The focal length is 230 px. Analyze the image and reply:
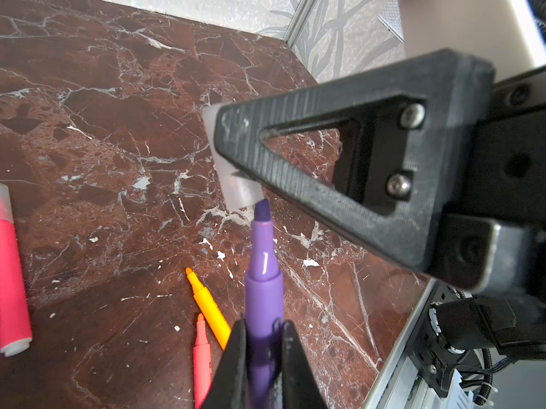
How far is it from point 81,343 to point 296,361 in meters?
0.208

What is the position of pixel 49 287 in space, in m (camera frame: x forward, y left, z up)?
(0.185, 0.187, -0.065)

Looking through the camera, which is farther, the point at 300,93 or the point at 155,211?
the point at 155,211

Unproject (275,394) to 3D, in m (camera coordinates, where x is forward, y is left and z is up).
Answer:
(0.063, 0.000, -0.048)

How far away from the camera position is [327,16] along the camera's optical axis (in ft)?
2.242

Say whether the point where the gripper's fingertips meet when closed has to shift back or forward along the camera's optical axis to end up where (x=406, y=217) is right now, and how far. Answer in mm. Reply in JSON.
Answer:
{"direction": "back", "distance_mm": 21}

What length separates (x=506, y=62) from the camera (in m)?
0.083

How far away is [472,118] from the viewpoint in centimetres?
7.2

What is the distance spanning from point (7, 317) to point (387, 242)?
0.250 meters

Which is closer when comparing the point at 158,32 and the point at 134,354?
the point at 134,354

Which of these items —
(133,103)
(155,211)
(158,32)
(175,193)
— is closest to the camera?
(155,211)

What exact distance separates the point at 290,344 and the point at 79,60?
43.2 cm

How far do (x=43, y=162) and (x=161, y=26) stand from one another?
1.188 feet

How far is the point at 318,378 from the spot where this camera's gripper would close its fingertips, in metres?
0.214

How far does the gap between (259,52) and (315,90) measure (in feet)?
2.020

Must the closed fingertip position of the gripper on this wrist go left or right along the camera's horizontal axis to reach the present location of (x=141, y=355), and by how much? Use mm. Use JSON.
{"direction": "left", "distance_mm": 109}

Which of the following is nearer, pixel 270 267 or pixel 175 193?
pixel 270 267

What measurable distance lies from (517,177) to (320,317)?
272mm

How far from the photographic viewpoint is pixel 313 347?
0.272 meters

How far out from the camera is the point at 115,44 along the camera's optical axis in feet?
1.179

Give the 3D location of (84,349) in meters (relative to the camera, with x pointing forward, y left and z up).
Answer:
(0.178, 0.150, -0.109)

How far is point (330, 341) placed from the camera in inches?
11.28

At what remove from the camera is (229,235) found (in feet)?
0.955

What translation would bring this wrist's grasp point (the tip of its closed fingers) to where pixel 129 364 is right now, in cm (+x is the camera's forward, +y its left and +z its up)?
(9.1, 11.6, -7.4)

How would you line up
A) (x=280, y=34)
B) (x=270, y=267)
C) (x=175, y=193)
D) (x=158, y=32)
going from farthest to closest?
(x=280, y=34), (x=158, y=32), (x=175, y=193), (x=270, y=267)

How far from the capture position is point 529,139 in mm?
63

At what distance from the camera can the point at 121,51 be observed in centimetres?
35.7
